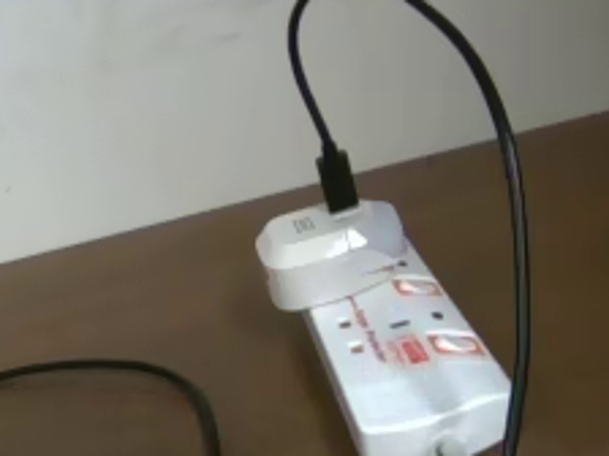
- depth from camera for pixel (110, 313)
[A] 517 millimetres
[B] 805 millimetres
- A
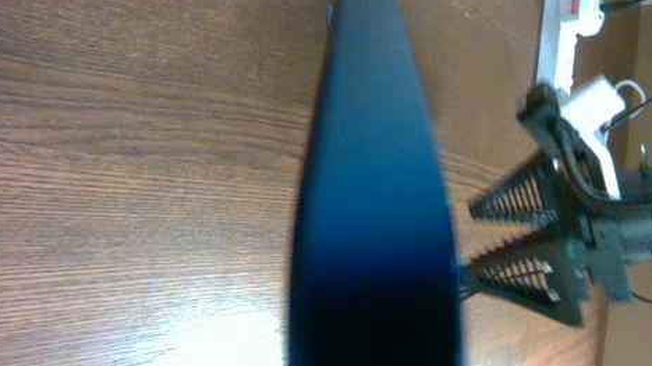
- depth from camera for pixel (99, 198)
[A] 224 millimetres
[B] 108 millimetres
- A
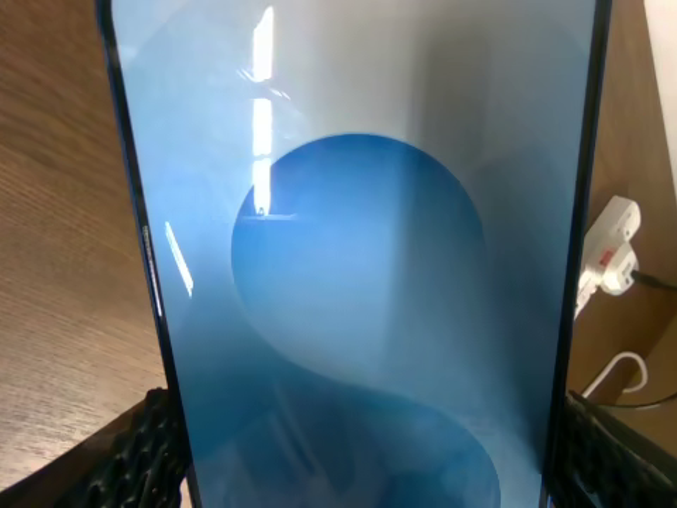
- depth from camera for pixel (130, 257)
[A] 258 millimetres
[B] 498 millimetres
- A
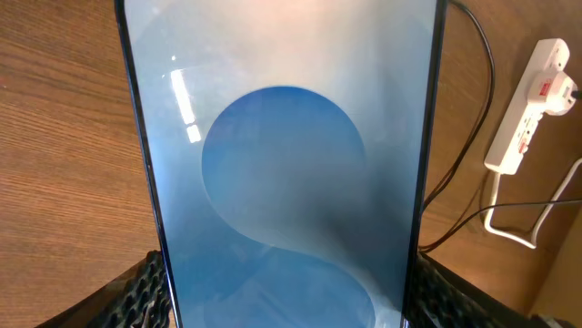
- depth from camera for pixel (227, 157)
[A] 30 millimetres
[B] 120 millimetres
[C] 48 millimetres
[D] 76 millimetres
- D
